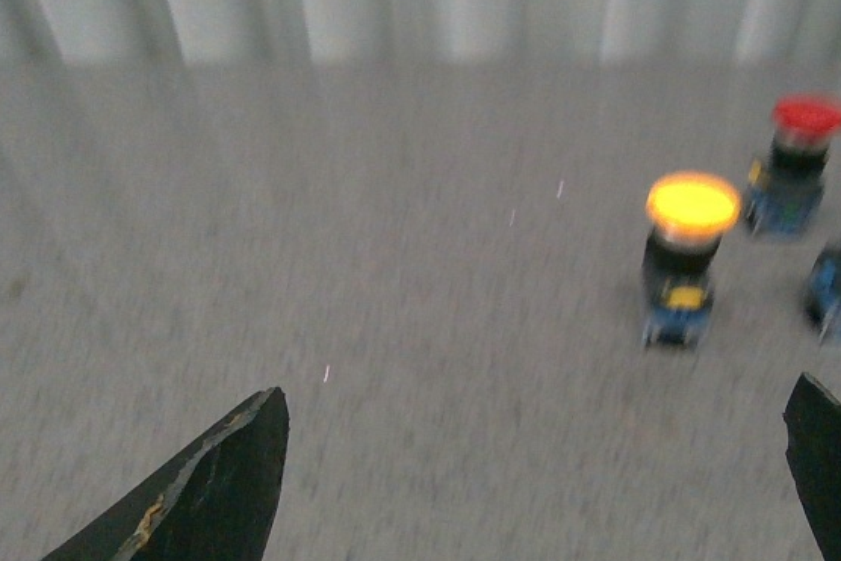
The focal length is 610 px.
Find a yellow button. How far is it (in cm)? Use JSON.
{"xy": [692, 204], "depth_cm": 25.8}
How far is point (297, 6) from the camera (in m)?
0.640
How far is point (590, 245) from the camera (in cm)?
35.9
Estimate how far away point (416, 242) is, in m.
0.368
